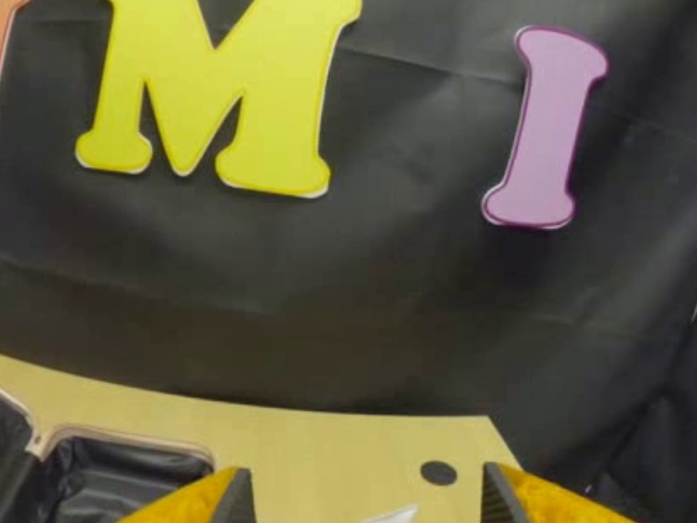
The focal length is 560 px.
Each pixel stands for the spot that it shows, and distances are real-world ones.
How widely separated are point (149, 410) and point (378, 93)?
0.619 meters

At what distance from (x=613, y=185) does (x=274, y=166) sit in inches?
20.79

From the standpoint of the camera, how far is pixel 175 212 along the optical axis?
0.749 meters

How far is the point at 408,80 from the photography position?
714 millimetres

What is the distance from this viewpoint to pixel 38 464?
1.723ft

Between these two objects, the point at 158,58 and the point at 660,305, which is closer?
the point at 158,58

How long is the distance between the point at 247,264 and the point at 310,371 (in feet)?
0.714

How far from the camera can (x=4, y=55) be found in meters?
0.676

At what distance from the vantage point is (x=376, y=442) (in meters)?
0.803

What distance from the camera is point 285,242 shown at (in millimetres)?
769

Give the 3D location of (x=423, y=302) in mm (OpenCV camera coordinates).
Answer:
(114, 68, 827)

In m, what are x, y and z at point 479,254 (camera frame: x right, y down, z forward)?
(0.195, -0.013, 0.809)

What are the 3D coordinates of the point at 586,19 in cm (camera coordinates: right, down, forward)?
(35.3, -41.5, 70.9)

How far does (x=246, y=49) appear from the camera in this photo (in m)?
0.691

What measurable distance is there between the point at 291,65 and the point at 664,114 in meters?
0.614

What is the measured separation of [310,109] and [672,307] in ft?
2.445

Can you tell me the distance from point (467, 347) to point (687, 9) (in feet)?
2.533

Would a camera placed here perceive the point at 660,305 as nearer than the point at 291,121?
No

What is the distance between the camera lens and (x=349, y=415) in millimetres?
869

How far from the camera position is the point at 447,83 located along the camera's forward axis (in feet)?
2.336

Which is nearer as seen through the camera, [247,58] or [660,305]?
[247,58]
